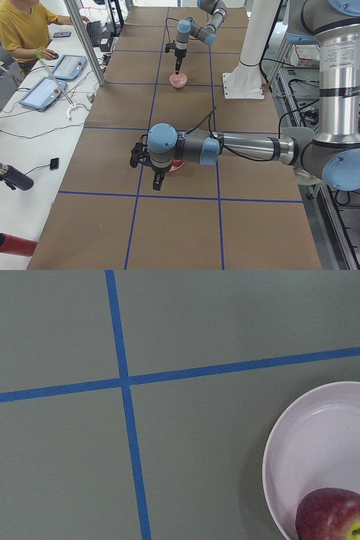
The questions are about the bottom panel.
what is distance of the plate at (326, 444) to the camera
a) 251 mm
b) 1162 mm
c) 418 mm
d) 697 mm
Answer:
c)
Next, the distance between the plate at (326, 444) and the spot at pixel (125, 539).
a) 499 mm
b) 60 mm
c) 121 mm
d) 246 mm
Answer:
d)
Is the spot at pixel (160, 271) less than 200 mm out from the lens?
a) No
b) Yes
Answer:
a)
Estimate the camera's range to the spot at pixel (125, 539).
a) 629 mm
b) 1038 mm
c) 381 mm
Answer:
c)
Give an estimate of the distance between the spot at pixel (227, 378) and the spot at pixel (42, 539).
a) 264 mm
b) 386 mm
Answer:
a)
